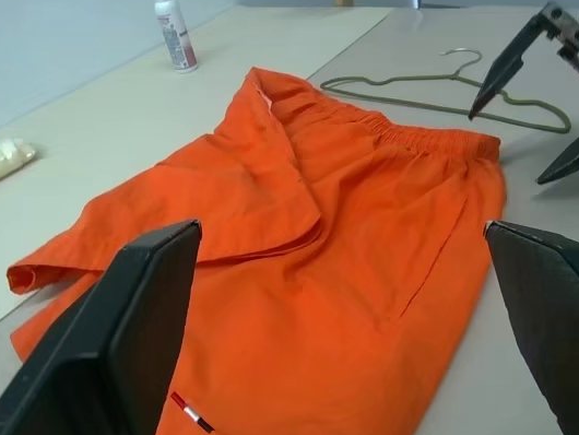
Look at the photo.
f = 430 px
If I'm looking through this camera, how far away is the surface at (158, 395) (cm)? -> 7.7 cm.
distance camera the surface at (94, 424)
(Unit: cm) -> 6.4 cm.
If I'm looking through this camera, how far away is the surface at (351, 221) (cm)? -> 30.9 cm.
Could you figure out which of the surface at (447, 332) and the surface at (539, 113) is farther away? -> The surface at (539, 113).
farther from camera: the surface at (202, 202) or the surface at (463, 422)? -> The surface at (202, 202).
